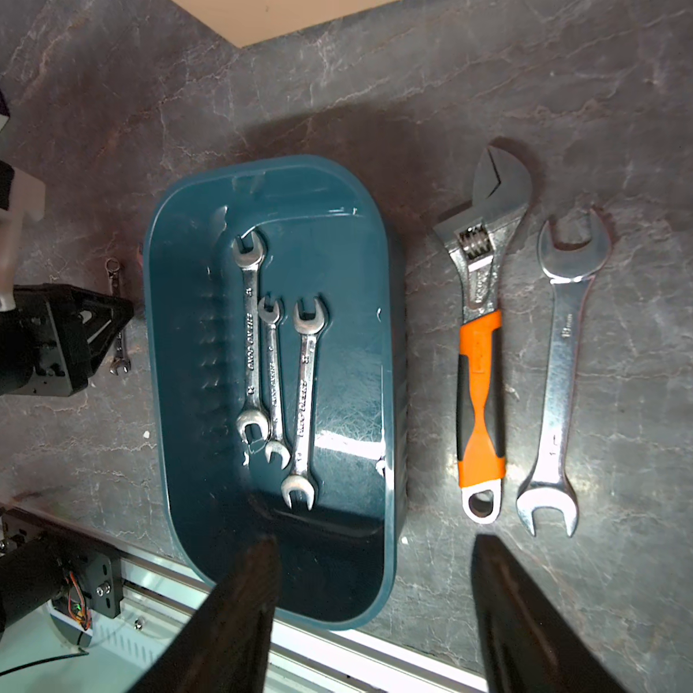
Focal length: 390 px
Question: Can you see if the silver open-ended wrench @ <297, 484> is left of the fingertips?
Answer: yes

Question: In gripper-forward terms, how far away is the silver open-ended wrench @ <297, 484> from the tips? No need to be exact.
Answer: about 15 cm

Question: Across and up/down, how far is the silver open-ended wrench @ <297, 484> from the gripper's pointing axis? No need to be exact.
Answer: left: 6 cm / down: 13 cm

